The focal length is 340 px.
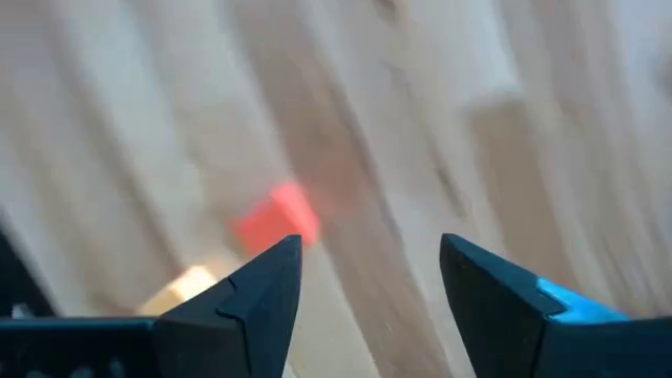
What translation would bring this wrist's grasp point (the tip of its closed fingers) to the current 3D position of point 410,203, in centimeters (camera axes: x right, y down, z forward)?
(2.8, -1.1, 8.8)

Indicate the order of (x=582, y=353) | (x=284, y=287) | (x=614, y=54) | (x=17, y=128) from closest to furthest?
(x=582, y=353) < (x=284, y=287) < (x=614, y=54) < (x=17, y=128)

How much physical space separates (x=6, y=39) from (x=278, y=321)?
235mm

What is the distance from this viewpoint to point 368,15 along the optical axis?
0.178 meters

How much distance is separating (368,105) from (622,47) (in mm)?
134

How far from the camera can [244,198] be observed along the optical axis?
0.201 m

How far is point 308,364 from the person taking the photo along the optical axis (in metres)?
0.222

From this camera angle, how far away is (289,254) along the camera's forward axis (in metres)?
0.089

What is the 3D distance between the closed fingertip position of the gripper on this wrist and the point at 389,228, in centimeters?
9.3

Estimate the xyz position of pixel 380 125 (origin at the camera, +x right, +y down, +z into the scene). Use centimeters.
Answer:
(2.1, -3.6, 18.9)

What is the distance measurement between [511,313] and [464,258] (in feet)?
0.068

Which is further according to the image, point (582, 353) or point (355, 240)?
point (355, 240)

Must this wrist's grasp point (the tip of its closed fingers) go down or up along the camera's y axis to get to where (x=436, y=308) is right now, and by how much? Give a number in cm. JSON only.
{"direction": "down", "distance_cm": 5.4}

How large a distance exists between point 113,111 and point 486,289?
0.213 m

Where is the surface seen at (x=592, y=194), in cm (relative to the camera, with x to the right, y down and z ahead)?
(14.1, 0.3, 19.0)

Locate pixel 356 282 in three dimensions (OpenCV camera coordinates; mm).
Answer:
(8, 57, 209)

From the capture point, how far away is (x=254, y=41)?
183 mm

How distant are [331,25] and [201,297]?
158 mm

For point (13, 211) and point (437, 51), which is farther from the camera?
point (13, 211)

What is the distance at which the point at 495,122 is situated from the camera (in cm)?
18.5

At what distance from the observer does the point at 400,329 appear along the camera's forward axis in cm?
21.4

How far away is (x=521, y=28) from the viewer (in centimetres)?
17.5

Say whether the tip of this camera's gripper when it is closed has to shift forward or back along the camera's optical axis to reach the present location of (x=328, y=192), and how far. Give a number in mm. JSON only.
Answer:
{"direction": "forward", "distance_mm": 89}

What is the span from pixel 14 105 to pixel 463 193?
0.868ft

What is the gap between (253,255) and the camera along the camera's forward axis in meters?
0.208

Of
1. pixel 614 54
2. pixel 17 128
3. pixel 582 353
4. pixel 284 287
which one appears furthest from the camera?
pixel 17 128

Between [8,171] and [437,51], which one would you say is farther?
[8,171]
